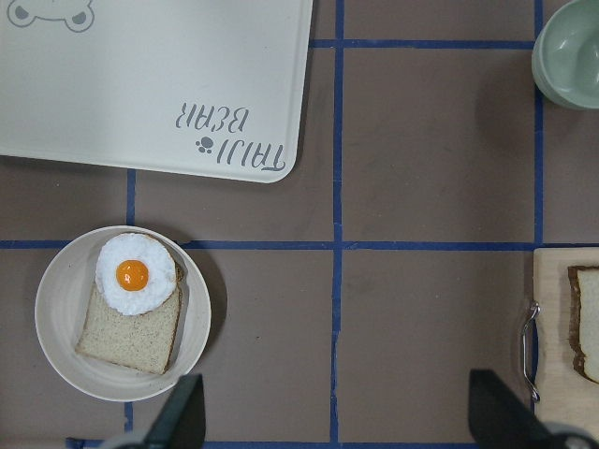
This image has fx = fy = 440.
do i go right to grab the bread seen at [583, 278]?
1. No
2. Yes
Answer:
2
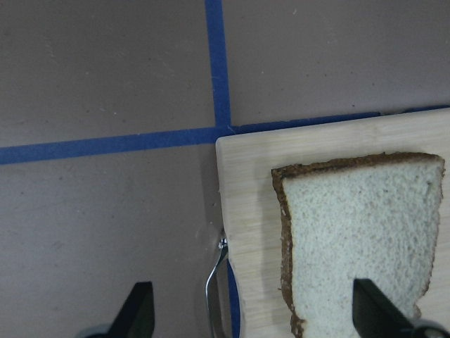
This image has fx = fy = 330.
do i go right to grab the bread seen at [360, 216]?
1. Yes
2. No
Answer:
1
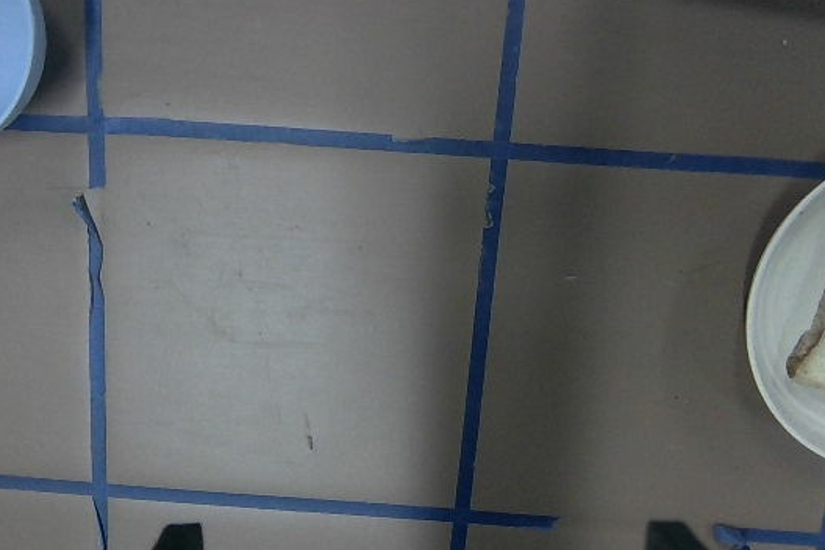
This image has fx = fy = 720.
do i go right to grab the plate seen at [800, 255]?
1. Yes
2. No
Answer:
1
